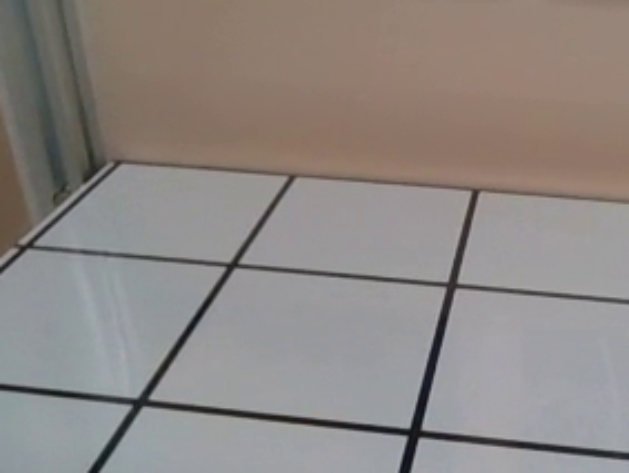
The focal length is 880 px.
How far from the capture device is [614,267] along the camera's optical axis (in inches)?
15.35

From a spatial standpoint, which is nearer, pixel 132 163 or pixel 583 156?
pixel 583 156

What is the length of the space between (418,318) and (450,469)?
0.301ft

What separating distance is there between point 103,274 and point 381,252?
12.5 centimetres

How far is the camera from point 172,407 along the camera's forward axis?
321 millimetres

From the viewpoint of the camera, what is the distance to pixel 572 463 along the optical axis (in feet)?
0.913

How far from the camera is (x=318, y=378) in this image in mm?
330

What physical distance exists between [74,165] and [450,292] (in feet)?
0.827

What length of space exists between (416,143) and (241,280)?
0.153m

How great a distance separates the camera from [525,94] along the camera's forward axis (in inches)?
18.57

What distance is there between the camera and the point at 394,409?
311mm

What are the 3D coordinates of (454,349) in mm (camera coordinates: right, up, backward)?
(55, -44, -341)

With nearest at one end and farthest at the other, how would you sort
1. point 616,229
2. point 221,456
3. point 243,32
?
point 221,456 < point 616,229 < point 243,32

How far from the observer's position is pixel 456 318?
1.182 feet

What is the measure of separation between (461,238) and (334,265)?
6.4cm

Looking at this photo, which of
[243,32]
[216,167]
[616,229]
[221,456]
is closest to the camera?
[221,456]

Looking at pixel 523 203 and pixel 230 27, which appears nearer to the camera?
pixel 523 203

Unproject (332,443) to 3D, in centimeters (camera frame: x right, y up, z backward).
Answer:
(0.6, -7.0, -29.7)

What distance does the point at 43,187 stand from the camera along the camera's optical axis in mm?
512

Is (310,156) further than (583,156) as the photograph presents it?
Yes

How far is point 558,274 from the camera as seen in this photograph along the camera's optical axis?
387mm

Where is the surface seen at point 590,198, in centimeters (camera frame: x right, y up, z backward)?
(15.5, 2.2, -48.5)

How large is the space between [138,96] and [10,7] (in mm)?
79
